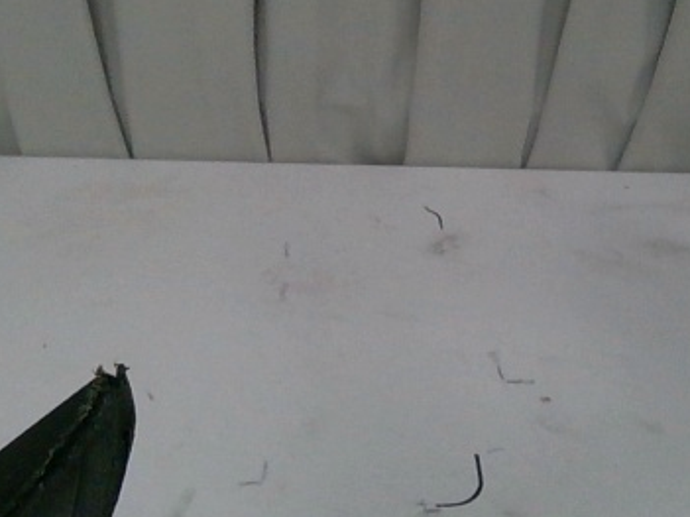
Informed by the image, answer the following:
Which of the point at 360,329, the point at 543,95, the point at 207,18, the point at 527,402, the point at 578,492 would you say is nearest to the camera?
the point at 578,492

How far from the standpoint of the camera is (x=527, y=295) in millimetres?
545

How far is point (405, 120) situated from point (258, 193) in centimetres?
14.0

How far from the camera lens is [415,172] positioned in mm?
689

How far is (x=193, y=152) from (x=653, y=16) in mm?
399

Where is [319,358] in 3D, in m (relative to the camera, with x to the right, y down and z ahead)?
(-0.015, 0.061, 0.488)

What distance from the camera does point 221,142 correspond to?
2.242ft

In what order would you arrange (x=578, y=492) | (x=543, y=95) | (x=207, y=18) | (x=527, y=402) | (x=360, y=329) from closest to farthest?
(x=578, y=492)
(x=527, y=402)
(x=360, y=329)
(x=207, y=18)
(x=543, y=95)

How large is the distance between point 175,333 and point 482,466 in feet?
0.690

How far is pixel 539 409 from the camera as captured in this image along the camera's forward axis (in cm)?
45.4

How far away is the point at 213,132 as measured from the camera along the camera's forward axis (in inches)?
26.58

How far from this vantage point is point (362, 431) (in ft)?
1.440

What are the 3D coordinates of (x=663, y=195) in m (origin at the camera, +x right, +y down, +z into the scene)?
(0.275, -0.054, 0.665)

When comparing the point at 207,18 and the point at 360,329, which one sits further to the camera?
the point at 207,18

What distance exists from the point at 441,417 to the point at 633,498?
0.109m

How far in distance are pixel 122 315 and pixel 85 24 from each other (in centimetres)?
24.1

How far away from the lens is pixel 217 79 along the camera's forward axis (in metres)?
0.639

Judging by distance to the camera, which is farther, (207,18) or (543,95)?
(543,95)

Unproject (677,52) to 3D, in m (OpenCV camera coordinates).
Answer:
(0.264, -0.164, 0.603)

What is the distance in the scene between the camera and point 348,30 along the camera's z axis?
0.611 m

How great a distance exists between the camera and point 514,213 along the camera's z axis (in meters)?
0.635

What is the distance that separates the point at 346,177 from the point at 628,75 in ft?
0.820

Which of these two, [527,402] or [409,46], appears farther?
[409,46]
